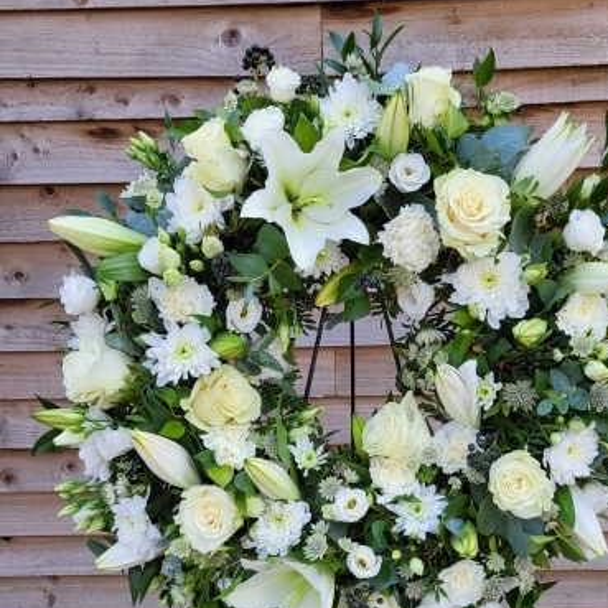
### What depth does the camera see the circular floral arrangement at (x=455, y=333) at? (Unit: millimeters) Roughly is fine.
1246 millimeters

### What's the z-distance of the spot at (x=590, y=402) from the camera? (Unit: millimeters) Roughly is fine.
1182 millimeters

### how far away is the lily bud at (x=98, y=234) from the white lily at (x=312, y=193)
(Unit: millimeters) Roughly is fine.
222 millimeters

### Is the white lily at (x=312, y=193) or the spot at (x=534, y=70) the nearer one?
The white lily at (x=312, y=193)

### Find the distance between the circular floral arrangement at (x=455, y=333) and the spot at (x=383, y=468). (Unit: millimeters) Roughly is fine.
167 millimeters

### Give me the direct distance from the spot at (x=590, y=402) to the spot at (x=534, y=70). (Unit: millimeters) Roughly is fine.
564 millimeters

